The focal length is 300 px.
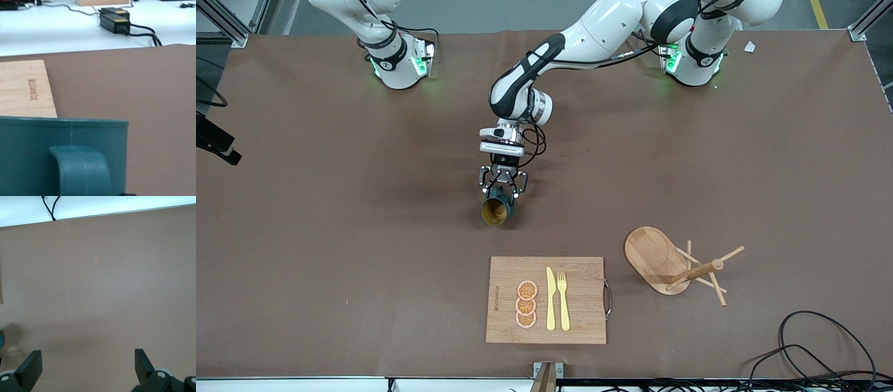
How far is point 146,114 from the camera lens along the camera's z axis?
37.8 cm

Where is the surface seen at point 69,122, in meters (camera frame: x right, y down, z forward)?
(-0.012, 0.010, 0.123)

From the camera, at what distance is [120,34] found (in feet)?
2.495

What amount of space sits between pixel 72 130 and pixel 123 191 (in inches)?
1.80

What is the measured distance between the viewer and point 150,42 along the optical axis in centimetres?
69.1

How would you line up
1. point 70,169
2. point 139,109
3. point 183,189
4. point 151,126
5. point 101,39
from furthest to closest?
point 101,39 > point 139,109 > point 151,126 > point 183,189 > point 70,169

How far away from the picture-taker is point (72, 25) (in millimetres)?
843

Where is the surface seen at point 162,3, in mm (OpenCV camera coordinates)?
(250, -371, 1208)

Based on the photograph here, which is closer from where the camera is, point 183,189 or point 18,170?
point 18,170

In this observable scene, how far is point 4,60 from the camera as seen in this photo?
550mm

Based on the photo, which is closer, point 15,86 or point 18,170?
point 18,170

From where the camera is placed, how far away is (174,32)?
30.86 inches

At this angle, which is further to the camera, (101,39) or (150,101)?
(101,39)

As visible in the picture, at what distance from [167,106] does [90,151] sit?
0.295 m

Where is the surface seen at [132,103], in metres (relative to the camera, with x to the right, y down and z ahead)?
(0.045, 0.008, 0.403)

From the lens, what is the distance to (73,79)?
47.5 centimetres

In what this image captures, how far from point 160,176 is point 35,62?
0.976 feet

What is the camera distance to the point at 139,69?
52.3 cm

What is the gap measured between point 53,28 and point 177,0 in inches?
26.63

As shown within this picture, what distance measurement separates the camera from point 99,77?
1.590ft

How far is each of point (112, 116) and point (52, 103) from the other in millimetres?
76

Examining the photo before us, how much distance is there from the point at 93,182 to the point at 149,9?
3.427 ft

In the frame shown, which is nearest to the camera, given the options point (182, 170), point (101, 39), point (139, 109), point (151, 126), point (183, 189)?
point (183, 189)
